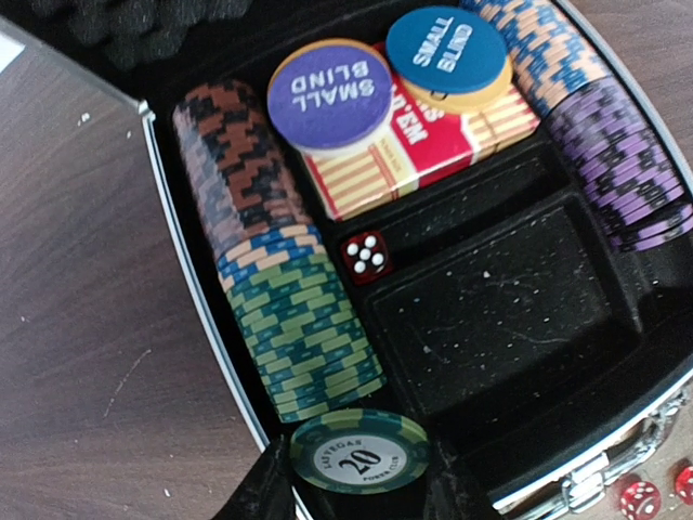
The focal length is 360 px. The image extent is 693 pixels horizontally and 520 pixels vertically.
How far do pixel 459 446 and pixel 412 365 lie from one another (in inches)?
1.50

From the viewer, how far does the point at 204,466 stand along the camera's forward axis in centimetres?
14.8

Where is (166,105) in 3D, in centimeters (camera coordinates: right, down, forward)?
(-8.2, -7.1, 13.2)

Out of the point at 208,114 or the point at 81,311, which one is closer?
the point at 208,114

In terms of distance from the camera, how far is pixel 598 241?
0.124m

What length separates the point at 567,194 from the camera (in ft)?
0.415

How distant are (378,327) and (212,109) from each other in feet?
0.340

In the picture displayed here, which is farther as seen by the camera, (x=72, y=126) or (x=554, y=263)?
(x=72, y=126)

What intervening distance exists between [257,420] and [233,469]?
2.21 inches

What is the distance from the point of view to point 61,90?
0.640ft

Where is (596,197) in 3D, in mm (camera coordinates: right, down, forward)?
(93, -28, 118)

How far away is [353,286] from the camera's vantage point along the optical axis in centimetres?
13.3

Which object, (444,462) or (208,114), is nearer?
(444,462)

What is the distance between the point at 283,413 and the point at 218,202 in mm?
73

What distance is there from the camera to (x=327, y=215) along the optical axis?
0.431 feet

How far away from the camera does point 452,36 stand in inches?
4.85

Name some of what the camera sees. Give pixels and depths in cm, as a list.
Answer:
- red card pack [428,146]: 12.7 cm

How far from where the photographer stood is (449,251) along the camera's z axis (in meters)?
0.133
